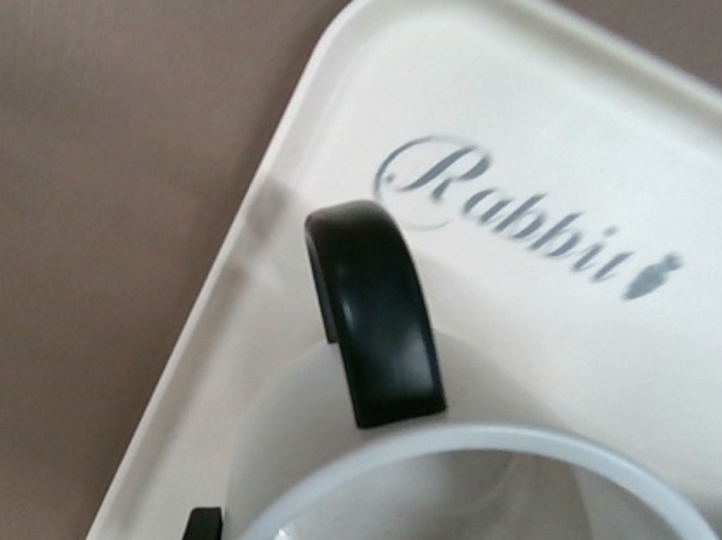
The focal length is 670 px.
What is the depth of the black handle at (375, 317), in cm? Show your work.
Real size: about 4.1 cm
Edges: (349, 204), (400, 423)
Size in the image = sqrt((400 - 349)^2 + (423 - 204)^2) = 225 px
Depth = focal length * real size / size in the image = 670 * 4.1 / 225 = 12.2 cm
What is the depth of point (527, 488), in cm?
18.7
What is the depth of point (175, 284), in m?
0.20
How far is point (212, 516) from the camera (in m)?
0.16
